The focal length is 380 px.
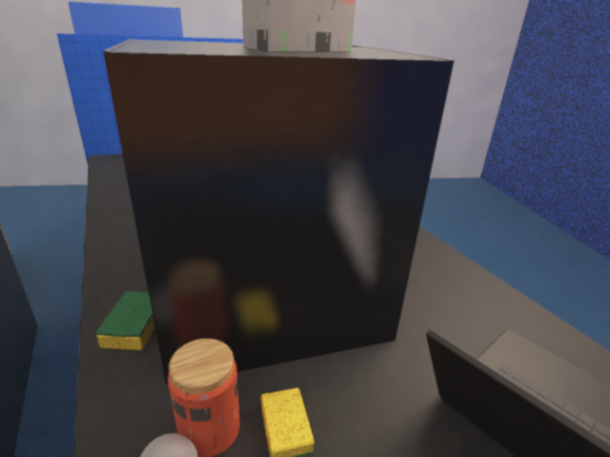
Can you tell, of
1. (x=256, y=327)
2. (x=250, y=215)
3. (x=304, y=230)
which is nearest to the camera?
(x=250, y=215)

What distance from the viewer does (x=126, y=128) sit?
39.2 cm

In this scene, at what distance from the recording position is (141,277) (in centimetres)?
80.7

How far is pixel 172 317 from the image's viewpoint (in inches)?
20.37

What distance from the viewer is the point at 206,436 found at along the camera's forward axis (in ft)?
1.499

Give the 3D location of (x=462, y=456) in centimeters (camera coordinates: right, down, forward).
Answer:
(20.6, 29.7, 49.7)

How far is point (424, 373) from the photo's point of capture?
0.614 metres

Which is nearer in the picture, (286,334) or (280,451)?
(280,451)

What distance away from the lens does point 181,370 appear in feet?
1.430

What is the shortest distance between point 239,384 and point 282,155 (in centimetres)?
35.6

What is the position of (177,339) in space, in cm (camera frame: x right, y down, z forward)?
(-17.9, 15.6, 53.7)

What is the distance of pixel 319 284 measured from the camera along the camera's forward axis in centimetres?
56.4

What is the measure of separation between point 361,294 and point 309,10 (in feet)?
1.315

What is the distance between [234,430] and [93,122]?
1.351 meters

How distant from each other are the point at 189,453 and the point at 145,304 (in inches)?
12.51

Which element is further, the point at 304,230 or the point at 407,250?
the point at 407,250

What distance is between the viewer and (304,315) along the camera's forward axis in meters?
0.585
